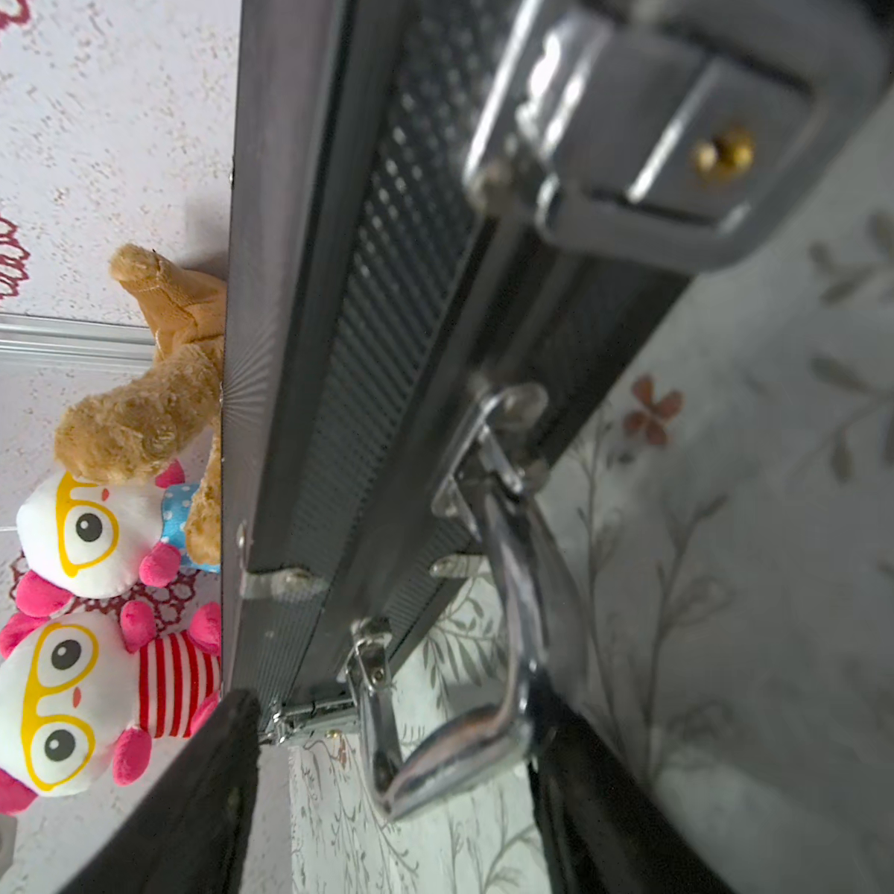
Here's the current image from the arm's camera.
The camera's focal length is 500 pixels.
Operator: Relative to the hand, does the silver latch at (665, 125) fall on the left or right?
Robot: Right, I think.
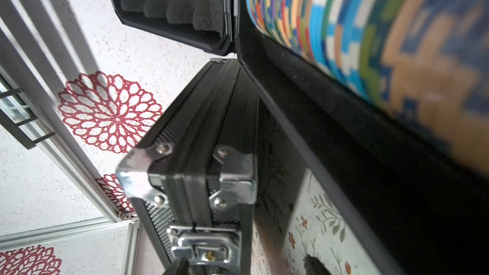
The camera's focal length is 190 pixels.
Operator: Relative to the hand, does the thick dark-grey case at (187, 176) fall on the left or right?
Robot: Left, I think.
